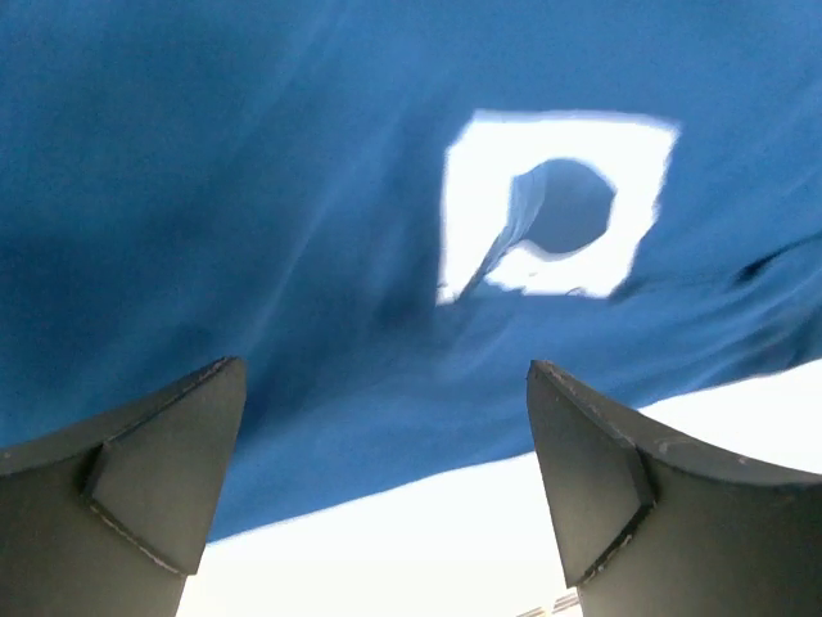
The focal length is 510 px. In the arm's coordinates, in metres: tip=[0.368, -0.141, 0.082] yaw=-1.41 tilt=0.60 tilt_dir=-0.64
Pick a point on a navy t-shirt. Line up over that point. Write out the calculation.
Navy t-shirt: pixel (296, 180)
Where the gripper would land: (317, 289)
Gap right in the picture ≈ -0.005 m
Gap up in the picture ≈ 0.044 m
Picture right, in the arm's axes = (cos(yaw), sin(yaw)) = (cos(-1.41), sin(-1.41)) = (0.160, -0.987)
Picture up, in the arm's axes = (-sin(yaw), cos(yaw)) = (0.987, 0.160)
Move = gap right * picture right + gap up * picture up = -0.005 * (0.160, -0.987) + 0.044 * (0.987, 0.160) = (0.043, 0.012) m
Goal = tip + move = (0.368, -0.141) + (0.043, 0.012) = (0.411, -0.129) m
Length of the move = sqrt(0.043^2 + 0.012^2) = 0.045 m
Lined up before moving (within 0.02 m)? 0.045 >= 0.02, so no
